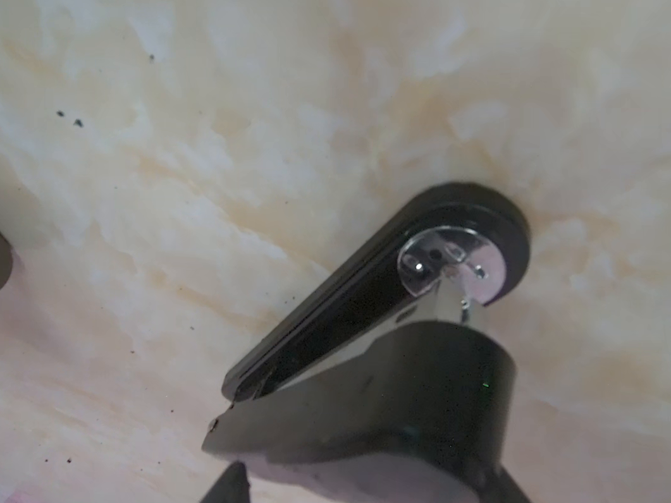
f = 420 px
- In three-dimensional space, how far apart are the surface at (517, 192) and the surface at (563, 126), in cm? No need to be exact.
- 2 centimetres
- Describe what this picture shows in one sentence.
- A close view from above shows a black stapler with a shiny metal part on a pale, marbled surface scattered with small dark specks.
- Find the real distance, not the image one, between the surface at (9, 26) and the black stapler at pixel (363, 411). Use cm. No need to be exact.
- 12 centimetres
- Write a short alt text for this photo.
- A black stapler on a cream, marble-patterned surface, seen from above.
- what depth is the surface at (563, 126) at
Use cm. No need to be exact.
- 9 centimetres
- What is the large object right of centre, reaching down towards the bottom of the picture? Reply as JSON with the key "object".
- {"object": "stapler"}
